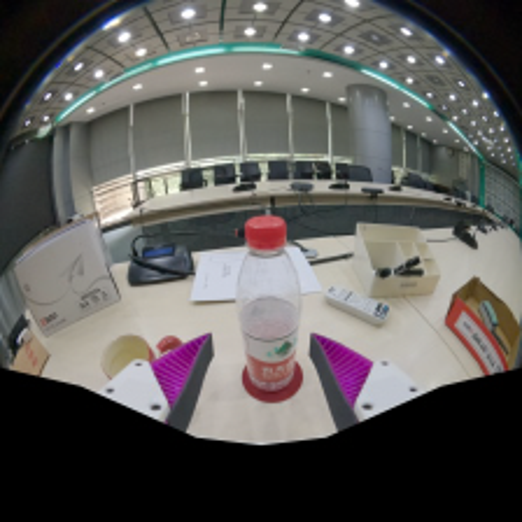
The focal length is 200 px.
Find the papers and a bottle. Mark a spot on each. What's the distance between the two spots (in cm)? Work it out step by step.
Papers: pixel (215, 273), depth: about 50.2 cm
Bottle: pixel (269, 306), depth: about 16.7 cm
Offset across the image: about 12.3 cm
Depth offset = 50.2 - 16.7 = 33.5 cm
Total distance = sqrt(offset across the image^2 + depth offset^2) = sqrt(12.3^2 + 33.5^2) = 35.7 cm
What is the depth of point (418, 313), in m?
0.336
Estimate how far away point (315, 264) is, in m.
0.550
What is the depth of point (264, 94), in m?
3.984
